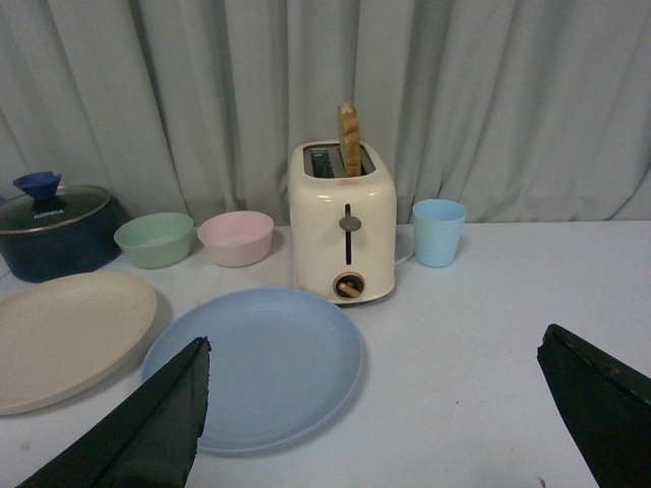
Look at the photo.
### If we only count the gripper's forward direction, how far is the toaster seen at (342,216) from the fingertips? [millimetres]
336 mm along the approach axis.

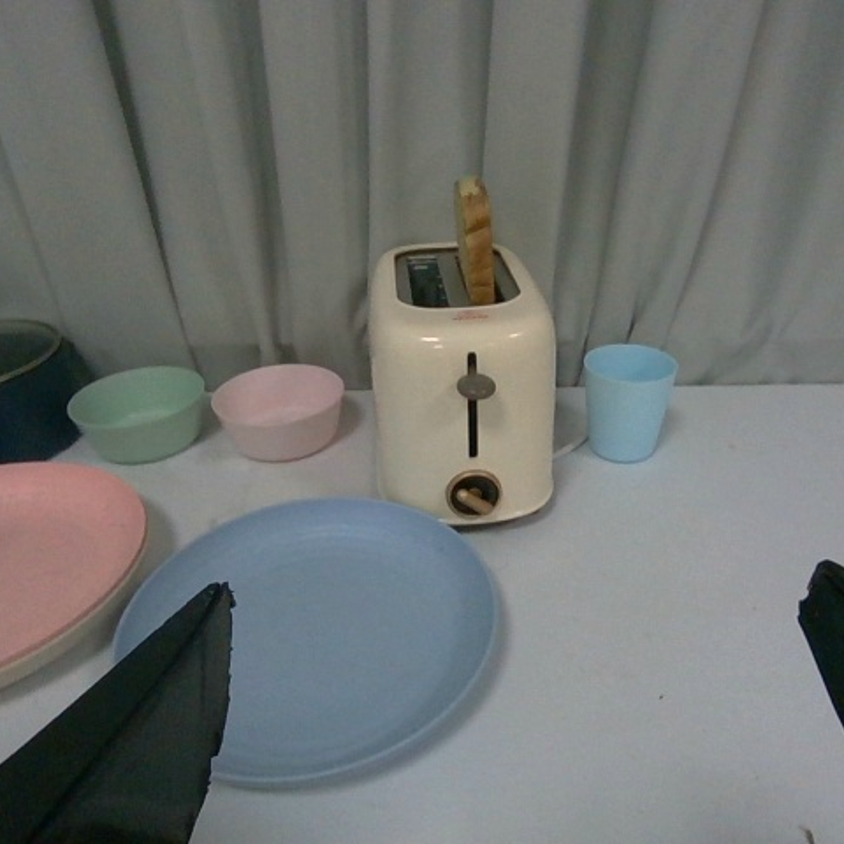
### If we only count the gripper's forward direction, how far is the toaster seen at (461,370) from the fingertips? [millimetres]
335 mm along the approach axis.

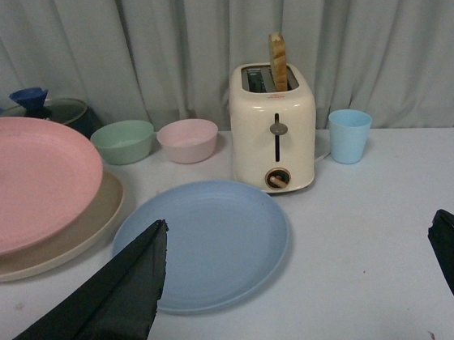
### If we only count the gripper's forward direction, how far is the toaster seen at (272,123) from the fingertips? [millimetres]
336 mm along the approach axis.

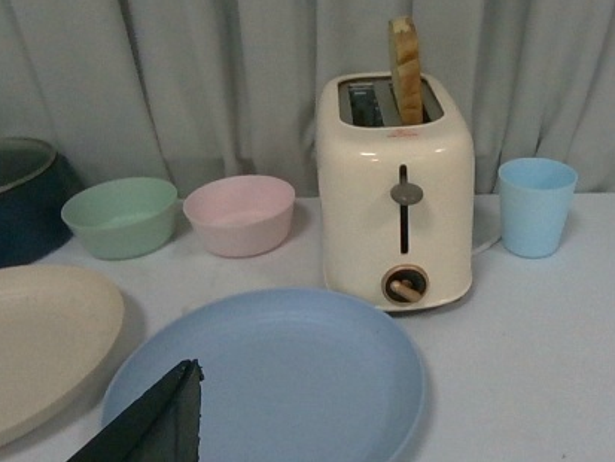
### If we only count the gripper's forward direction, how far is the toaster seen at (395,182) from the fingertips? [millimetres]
336 mm along the approach axis.

